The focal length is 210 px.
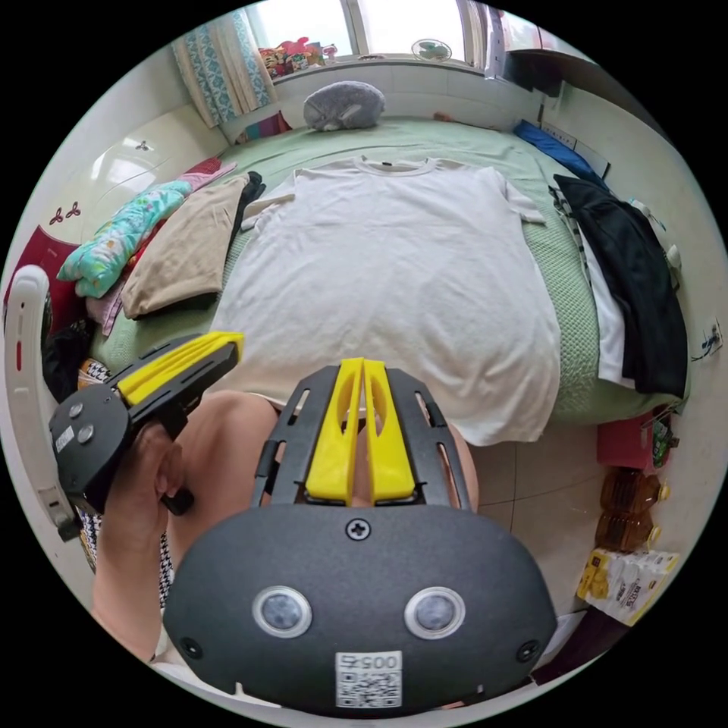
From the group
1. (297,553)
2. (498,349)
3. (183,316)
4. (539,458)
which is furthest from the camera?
(539,458)

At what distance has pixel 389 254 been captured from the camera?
24.0cm

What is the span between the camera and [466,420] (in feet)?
0.663

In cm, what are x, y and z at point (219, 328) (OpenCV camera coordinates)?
(-20.6, -5.7, 25.2)

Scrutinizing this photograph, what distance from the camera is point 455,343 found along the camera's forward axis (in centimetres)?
19.9

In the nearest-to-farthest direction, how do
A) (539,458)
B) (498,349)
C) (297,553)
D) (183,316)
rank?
(297,553) → (498,349) → (183,316) → (539,458)

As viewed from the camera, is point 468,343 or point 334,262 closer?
point 468,343

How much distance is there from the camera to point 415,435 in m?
0.074

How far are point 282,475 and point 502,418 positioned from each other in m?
0.215

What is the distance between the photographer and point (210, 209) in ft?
0.869

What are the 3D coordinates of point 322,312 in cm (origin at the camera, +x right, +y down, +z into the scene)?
(-4.9, -6.2, 22.7)

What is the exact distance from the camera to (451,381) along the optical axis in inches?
7.87

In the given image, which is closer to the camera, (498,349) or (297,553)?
(297,553)

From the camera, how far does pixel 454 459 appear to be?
6.6cm

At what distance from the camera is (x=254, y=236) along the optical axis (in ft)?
0.949

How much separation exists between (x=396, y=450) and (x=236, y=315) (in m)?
0.277

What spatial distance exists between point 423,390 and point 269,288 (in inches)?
9.83

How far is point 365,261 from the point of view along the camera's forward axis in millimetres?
241

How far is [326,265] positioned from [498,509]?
73.0 centimetres

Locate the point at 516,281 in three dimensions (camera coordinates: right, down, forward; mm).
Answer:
(176, -103, 200)

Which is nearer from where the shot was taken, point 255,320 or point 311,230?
point 255,320

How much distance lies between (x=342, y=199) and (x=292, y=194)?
0.111 m

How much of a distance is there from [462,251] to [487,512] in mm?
654
